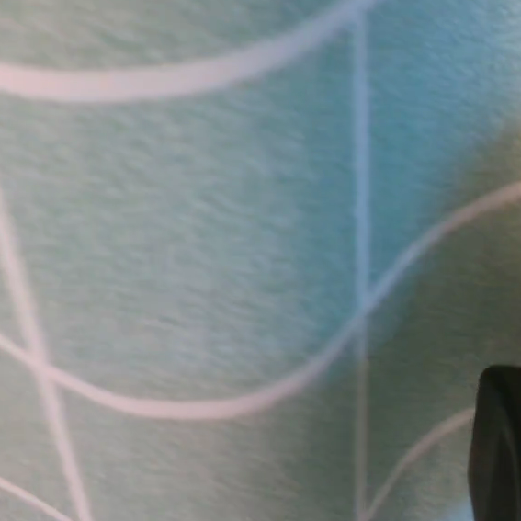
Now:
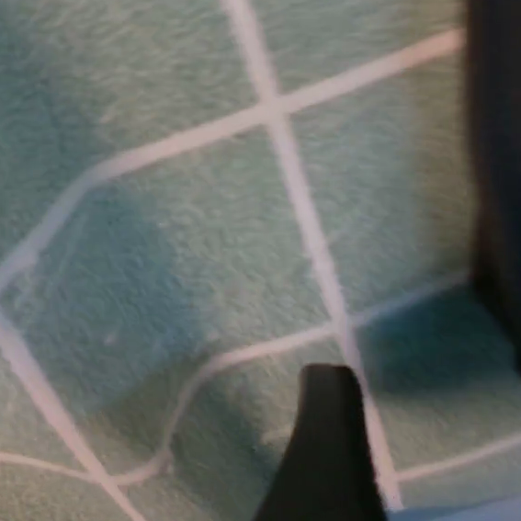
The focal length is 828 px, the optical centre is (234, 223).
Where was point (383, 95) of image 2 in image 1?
out of view
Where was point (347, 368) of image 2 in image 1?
on the gripper
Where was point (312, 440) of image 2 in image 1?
on the gripper
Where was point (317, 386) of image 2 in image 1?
on the gripper
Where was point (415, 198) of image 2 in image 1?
out of view
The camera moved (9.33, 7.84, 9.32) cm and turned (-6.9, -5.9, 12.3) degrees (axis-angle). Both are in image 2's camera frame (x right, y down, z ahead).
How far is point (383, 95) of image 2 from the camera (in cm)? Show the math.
Same point in image 1: out of view, so can't triangulate
Depth ≈ 10.7 cm
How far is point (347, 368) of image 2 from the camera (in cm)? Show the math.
Same point in image 1: it moves with the camera, so can't triangulate
Depth ≈ 11.2 cm
